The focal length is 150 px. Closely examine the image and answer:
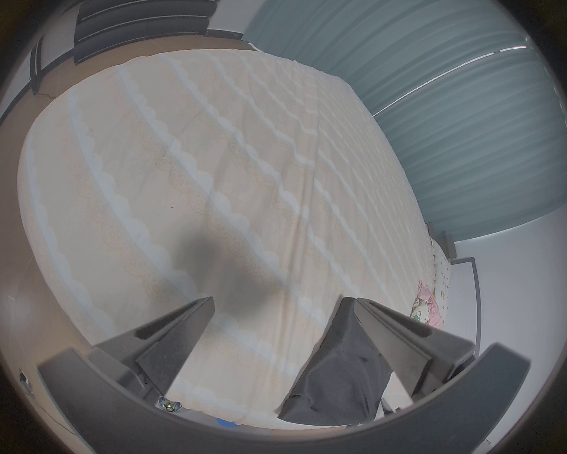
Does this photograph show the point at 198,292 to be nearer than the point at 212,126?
Yes

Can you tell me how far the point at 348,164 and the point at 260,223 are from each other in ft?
0.889

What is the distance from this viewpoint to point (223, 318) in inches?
4.65

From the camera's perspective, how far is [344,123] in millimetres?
396

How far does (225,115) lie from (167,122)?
76 millimetres

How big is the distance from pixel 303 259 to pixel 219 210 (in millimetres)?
111

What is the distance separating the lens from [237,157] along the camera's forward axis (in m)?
0.165

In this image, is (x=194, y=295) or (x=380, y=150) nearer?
(x=194, y=295)

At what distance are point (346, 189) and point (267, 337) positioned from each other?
27.7 centimetres

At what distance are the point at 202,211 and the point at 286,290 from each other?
11.8 centimetres

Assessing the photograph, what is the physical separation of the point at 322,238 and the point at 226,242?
131 mm

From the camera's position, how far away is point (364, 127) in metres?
0.542

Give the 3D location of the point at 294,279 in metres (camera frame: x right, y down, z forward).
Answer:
(0.014, 0.059, 0.170)

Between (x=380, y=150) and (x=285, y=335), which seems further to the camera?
(x=380, y=150)

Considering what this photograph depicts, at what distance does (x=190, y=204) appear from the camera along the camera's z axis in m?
0.125

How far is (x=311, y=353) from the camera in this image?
0.159 m

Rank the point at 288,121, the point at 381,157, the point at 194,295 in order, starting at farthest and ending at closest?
the point at 381,157 → the point at 288,121 → the point at 194,295

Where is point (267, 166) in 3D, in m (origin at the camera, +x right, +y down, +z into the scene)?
(-0.018, -0.076, 0.186)

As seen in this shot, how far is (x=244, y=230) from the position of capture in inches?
5.91

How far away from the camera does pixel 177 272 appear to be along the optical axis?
10.7 centimetres

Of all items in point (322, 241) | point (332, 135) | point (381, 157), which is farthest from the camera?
point (381, 157)

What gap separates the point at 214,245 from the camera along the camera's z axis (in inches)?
5.11

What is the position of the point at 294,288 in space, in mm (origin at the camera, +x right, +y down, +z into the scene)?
(14, 69, 168)
